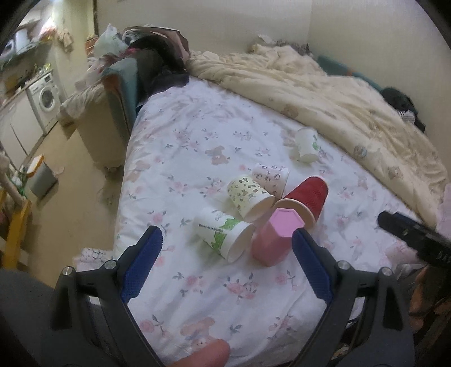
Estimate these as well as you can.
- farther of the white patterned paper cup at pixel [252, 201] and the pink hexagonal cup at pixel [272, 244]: The white patterned paper cup.
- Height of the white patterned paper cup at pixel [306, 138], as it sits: 7.1 cm.
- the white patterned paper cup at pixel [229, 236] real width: 5.6 cm.
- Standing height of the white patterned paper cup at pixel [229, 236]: 6.3 cm.
